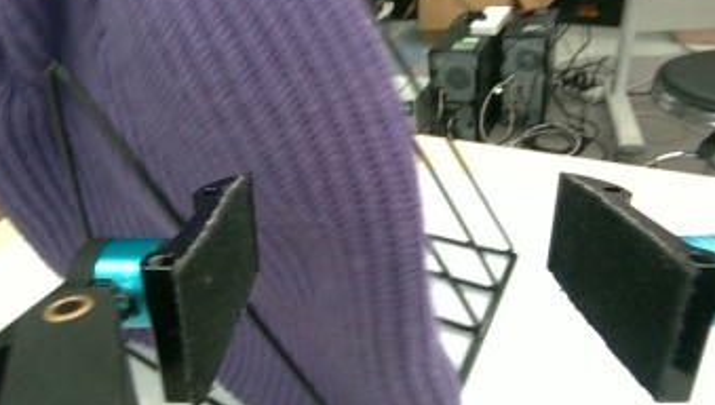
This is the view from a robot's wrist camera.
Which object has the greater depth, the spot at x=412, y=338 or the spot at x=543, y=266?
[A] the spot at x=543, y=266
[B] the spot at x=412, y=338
A
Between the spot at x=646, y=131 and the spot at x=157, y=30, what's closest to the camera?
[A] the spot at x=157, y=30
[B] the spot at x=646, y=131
A
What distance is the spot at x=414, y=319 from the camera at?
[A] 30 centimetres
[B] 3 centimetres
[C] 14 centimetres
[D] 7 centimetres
C
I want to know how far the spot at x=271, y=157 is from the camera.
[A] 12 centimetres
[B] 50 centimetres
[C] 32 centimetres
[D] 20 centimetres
A
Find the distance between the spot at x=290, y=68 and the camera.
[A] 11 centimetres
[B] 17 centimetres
A
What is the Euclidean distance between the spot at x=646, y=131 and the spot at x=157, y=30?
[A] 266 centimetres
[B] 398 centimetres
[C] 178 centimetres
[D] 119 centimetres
C
